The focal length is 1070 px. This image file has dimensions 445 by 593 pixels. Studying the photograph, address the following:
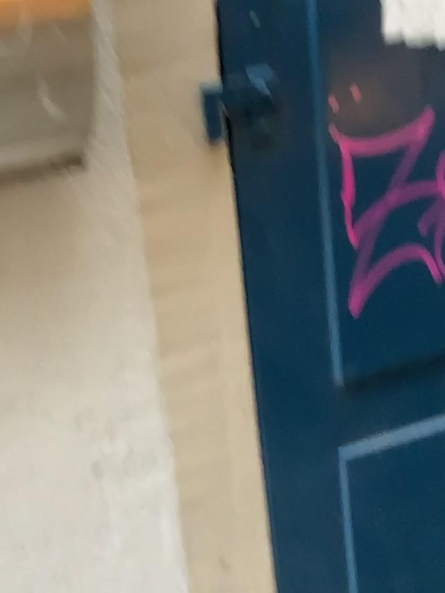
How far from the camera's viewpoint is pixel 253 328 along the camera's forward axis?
1.26 meters

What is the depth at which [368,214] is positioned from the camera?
4.20 feet

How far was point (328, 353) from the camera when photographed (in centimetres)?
131

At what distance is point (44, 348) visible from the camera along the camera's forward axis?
1158 mm

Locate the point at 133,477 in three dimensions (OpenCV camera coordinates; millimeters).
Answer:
(-104, 213, 1252)

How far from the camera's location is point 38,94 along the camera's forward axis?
985 mm

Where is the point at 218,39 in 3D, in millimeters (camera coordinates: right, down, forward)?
(-4, -278, 1151)

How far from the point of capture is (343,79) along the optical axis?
4.01ft

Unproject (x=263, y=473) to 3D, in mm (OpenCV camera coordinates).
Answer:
(50, 218, 1326)

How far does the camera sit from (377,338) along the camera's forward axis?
4.39 ft

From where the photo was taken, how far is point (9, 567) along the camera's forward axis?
121 centimetres

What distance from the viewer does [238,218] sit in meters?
1.22
